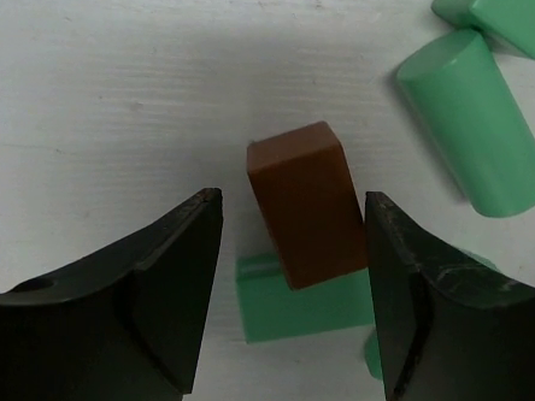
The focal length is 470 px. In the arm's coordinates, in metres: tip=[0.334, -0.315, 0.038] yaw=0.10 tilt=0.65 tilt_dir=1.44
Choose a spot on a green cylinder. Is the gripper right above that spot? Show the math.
Green cylinder: pixel (452, 82)
Spot straight below the gripper: (290, 201)
Offset right in the picture ≈ 0.048 m
Offset up in the picture ≈ 0.037 m
Picture right, in the arm's axes = (cos(yaw), sin(yaw)) = (cos(0.10), sin(0.10)) = (0.995, 0.100)
Picture up, in the arm's axes = (-sin(yaw), cos(yaw)) = (-0.100, 0.995)
Move = offset right * picture right + offset up * picture up = 0.048 * (0.995, 0.100) + 0.037 * (-0.100, 0.995) = (0.044, 0.042) m
Goal = tip + move = (0.334, -0.315) + (0.044, 0.042) = (0.378, -0.273) m
Distance to move = sqrt(0.044^2 + 0.042^2) = 0.061 m
Lined up (within 0.02 m)? 0.061 >= 0.02, so no
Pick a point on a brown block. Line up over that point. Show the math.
Brown block: pixel (299, 176)
Spot straight below the gripper: (290, 201)
Offset right in the picture ≈ 0.002 m
Offset up in the picture ≈ 0.011 m
Picture right, in the arm's axes = (cos(yaw), sin(yaw)) = (cos(0.10), sin(0.10)) = (0.995, 0.100)
Picture up, in the arm's axes = (-sin(yaw), cos(yaw)) = (-0.100, 0.995)
Move = offset right * picture right + offset up * picture up = 0.002 * (0.995, 0.100) + 0.011 * (-0.100, 0.995) = (0.001, 0.011) m
Goal = tip + move = (0.334, -0.315) + (0.001, 0.011) = (0.335, -0.304) m
Distance to move = sqrt(0.001^2 + 0.011^2) = 0.011 m
Lined up to begin with (within 0.02 m)? 0.011 < 0.02, so yes
